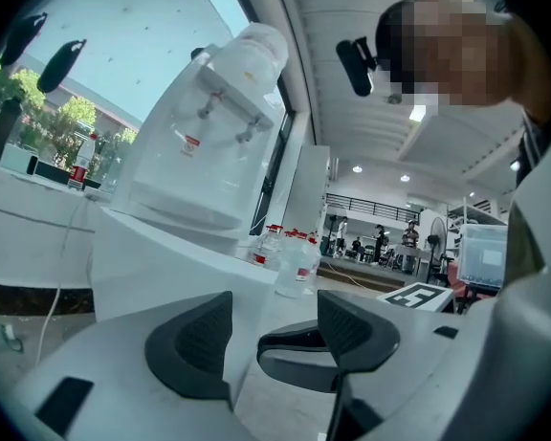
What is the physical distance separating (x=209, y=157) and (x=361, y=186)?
28.634ft

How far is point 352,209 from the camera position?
796.7 cm

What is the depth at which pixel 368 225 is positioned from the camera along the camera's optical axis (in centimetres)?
758.2

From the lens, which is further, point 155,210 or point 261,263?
point 261,263

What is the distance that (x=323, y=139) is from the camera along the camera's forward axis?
3.074 meters

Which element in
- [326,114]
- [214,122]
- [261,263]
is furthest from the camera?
[326,114]

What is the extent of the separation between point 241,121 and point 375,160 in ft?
11.548

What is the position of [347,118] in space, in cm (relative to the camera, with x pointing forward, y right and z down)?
(225.6, 136.3, -194.5)

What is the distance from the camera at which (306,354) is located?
0.297 feet

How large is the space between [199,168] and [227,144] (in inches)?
3.78

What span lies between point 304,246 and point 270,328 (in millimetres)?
655

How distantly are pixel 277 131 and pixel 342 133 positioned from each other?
3.142m

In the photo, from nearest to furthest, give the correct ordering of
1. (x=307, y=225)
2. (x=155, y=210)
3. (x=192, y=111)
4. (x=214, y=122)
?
(x=155, y=210), (x=192, y=111), (x=214, y=122), (x=307, y=225)

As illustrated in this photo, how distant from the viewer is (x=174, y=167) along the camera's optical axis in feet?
0.795

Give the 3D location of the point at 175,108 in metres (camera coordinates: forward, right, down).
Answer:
(0.210, -0.196, -0.223)

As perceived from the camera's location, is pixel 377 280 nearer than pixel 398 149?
Yes

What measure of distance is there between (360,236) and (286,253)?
319.93 inches

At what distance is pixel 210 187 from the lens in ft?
1.002

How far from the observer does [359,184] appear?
7.215m

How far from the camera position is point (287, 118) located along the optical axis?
2.154 metres

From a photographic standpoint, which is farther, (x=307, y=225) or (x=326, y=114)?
(x=326, y=114)

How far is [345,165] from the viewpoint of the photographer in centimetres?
625.5

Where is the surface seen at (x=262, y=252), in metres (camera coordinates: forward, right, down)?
(1.138, -0.103, 0.253)
